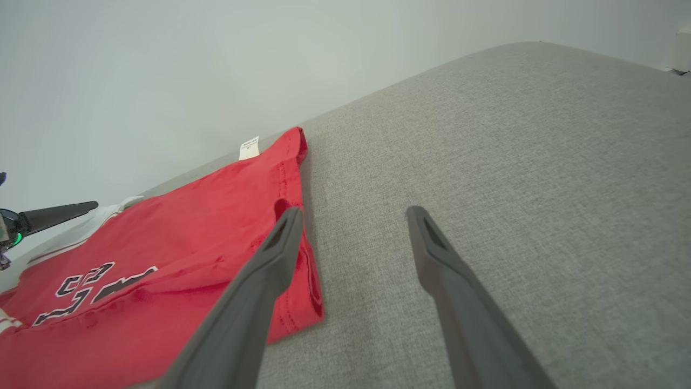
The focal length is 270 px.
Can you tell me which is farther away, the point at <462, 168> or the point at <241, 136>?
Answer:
point at <241, 136>
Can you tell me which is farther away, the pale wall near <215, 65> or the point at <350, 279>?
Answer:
pale wall near <215, 65>
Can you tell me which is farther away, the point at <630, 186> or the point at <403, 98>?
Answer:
point at <403, 98>
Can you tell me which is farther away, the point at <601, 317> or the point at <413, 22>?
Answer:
point at <413, 22>
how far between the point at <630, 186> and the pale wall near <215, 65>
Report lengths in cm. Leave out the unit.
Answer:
53.2
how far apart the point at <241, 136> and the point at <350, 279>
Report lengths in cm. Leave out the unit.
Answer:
45.9
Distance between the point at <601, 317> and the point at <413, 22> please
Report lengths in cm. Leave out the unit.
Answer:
47.2
